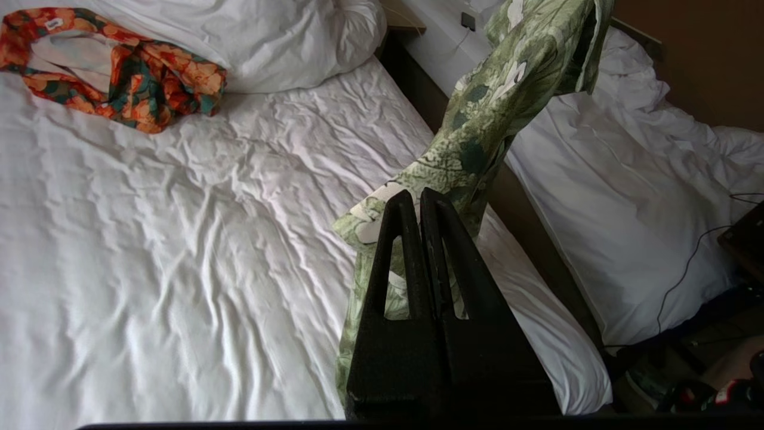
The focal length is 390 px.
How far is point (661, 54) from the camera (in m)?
2.050
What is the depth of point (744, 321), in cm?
119.9
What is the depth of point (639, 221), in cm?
125.5
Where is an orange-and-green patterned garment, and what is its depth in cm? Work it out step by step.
Pixel: (128, 78)
Endpoints: (94, 113), (123, 27)
Size in the image = sqrt((123 - 94)^2 + (113 - 27)^2) = 91 px
True size: about 20.5 cm
Distance from the camera = focal length * true size / size in the image = 390 * 20.5 / 91 = 87.9 cm
